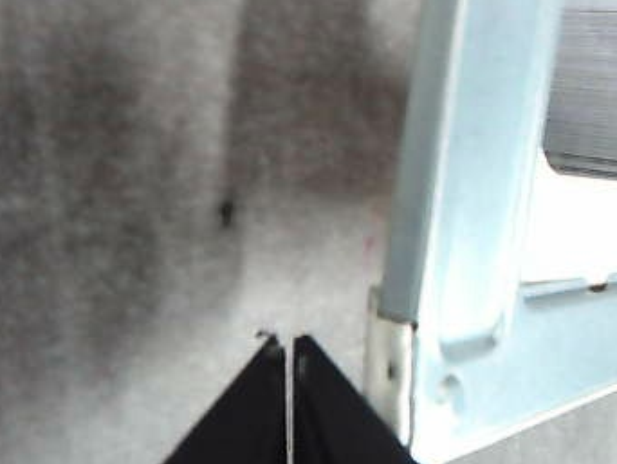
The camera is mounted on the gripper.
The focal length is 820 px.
Operator: Give me the range from the camera to pixel column 599, row 325.
Robot: about 0.162 meters
Operator: Say the depth of pixel column 56, row 190.
Robot: about 0.113 meters
Operator: how far away is pixel column 478, row 401 from the camera in this shot
Robot: about 0.127 meters
Operator: Find the distance between pixel column 401, row 436 and the camera.
Robot: about 0.113 meters
Operator: How far is pixel column 221, row 85 from me, looking through this camera?
Robot: about 0.132 meters
